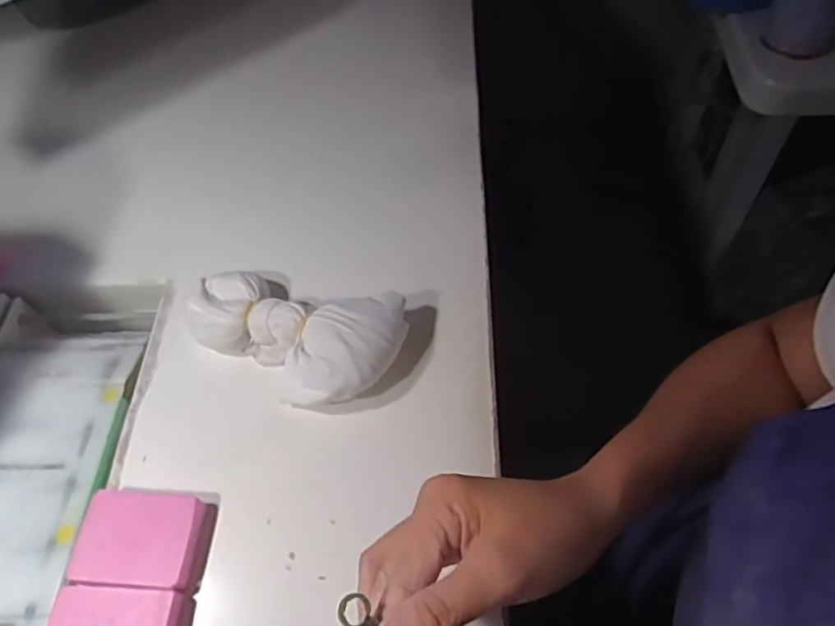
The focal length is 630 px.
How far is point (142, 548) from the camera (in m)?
0.38
